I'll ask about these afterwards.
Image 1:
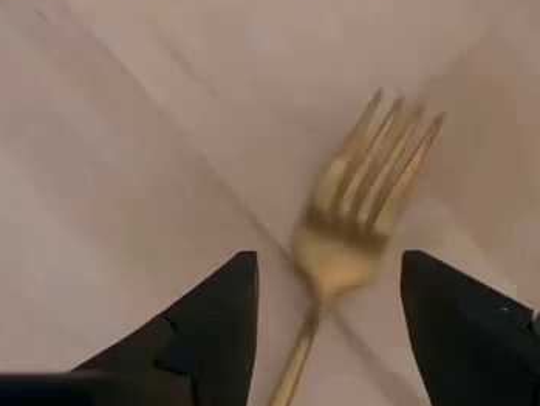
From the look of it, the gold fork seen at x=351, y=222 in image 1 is 151 mm from the camera.
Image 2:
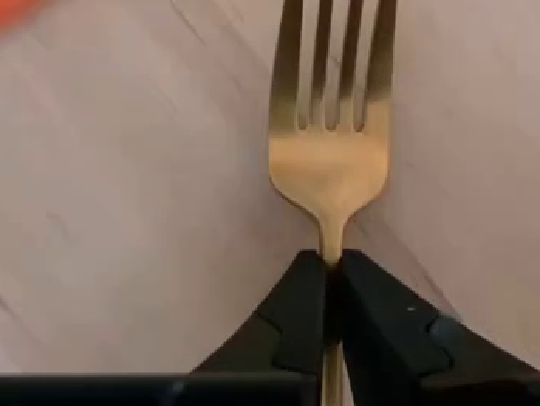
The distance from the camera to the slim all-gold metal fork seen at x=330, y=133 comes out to 109 mm.
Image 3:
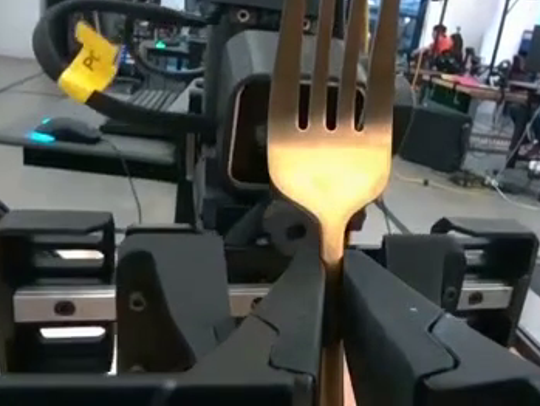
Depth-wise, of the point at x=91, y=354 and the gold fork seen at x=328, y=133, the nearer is the gold fork seen at x=328, y=133.
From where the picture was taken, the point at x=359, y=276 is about 92 mm away.
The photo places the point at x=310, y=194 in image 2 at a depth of 107 mm.
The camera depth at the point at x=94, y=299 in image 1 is 156 mm.
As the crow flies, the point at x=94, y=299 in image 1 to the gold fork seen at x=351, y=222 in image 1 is 81 mm.
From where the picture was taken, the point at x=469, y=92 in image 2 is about 113 mm away.
